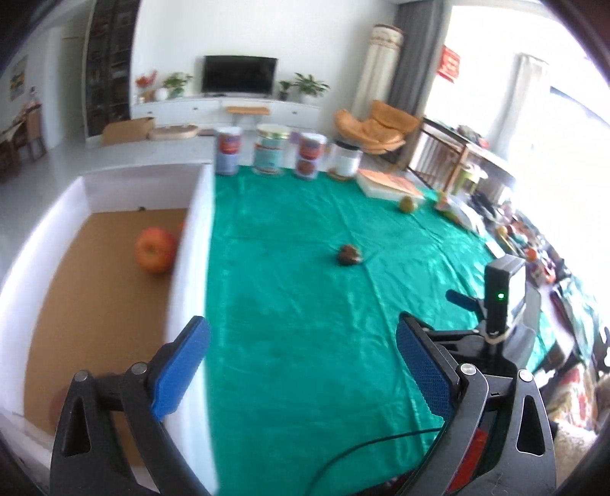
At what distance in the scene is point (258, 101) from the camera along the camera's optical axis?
7.395ft

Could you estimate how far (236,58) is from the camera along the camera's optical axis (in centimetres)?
194.0

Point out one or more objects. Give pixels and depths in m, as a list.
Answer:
- large white-walled cardboard box (191, 244): 0.228 m

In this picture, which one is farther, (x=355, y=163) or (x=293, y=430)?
(x=355, y=163)

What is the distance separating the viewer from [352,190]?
609mm

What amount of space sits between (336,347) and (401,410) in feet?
0.40

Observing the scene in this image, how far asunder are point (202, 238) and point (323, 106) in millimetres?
2922

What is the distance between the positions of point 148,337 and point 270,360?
0.500 ft

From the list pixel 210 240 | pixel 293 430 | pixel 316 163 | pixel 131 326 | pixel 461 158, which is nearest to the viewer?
pixel 293 430

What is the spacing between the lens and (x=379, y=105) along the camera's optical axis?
2123mm

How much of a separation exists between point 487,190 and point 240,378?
3.42m

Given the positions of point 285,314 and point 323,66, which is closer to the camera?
point 285,314

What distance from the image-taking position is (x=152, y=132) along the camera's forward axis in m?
1.99

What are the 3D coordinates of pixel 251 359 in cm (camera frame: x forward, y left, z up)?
(24.9, 5.9, -12.4)

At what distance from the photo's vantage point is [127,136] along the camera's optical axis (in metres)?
1.84

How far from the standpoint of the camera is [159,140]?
2.00 m

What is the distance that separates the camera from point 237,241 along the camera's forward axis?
1.268 ft

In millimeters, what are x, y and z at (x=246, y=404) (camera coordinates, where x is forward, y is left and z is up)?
(208, 59, -161)
